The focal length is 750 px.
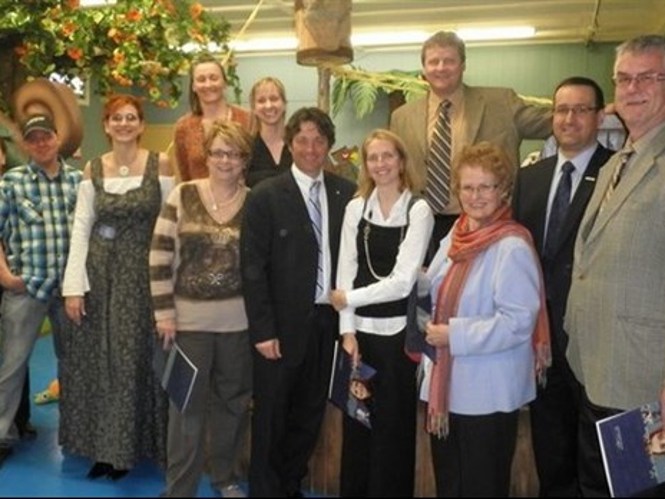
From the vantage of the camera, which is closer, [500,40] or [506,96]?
[506,96]

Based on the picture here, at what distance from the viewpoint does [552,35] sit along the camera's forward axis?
9.61m

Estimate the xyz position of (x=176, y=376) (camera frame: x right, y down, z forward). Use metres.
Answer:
(-0.57, 0.46, 2.71)

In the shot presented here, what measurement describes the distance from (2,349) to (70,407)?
42 cm

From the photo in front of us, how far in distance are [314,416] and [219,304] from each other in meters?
0.55

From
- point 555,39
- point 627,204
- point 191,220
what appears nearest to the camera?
point 627,204

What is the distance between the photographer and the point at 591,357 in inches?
81.4

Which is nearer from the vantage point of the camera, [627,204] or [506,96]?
[627,204]

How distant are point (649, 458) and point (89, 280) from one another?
2178 mm

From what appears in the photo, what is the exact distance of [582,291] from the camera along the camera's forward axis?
2091 mm

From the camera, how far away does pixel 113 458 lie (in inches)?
121

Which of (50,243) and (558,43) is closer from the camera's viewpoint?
(50,243)

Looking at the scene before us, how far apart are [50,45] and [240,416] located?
263 cm

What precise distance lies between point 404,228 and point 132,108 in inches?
51.4

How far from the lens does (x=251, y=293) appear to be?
2607mm

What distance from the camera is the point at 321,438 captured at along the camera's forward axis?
307 cm

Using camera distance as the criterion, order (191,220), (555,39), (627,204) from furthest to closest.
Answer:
(555,39) > (191,220) > (627,204)

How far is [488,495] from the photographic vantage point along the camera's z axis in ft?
7.09

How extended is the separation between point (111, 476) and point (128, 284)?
0.85 metres

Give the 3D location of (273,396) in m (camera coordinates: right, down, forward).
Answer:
(-0.21, 0.52, 2.66)

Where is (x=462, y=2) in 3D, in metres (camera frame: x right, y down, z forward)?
(1.35, -2.57, 7.84)

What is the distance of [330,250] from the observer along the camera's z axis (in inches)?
105

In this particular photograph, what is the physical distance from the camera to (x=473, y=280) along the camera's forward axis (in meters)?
2.21
